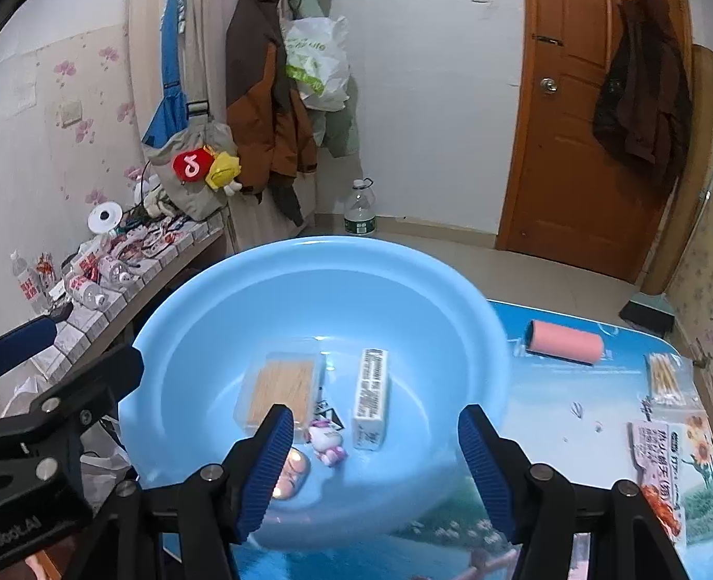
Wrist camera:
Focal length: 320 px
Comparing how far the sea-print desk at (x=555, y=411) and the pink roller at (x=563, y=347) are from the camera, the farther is the pink roller.
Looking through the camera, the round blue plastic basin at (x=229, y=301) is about 27.0 cm away.
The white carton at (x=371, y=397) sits 20.3 cm from the camera.
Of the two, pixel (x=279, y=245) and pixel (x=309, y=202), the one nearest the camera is pixel (x=279, y=245).
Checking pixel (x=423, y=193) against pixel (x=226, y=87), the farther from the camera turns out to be pixel (x=423, y=193).
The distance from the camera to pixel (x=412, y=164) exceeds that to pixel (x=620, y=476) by 130.1 cm.
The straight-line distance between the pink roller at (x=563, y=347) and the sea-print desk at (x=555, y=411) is 7.2 cm.
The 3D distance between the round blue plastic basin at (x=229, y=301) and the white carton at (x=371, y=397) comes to 15.4 cm.
